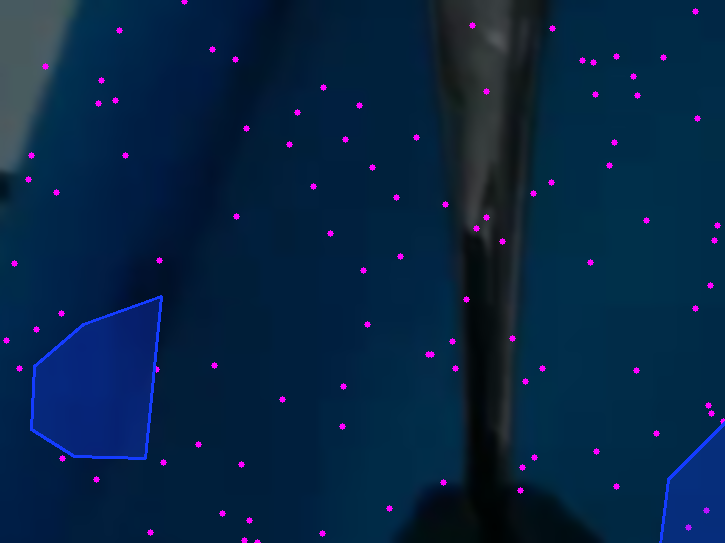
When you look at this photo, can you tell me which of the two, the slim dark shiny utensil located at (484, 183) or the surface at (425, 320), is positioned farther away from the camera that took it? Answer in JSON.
{"result": "surface at (425, 320)"}

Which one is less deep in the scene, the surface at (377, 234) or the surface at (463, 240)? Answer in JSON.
{"result": "surface at (463, 240)"}

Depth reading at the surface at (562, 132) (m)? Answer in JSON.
{"result_m": 0.22}

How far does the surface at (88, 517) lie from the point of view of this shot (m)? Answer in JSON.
{"result_m": 0.25}

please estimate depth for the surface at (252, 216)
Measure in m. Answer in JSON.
{"result_m": 0.24}

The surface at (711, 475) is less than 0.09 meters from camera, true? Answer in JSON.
{"result": false}

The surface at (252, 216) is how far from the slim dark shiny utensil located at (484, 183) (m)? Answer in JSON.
{"result_m": 0.14}

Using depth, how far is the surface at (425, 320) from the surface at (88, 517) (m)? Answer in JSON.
{"result_m": 0.10}

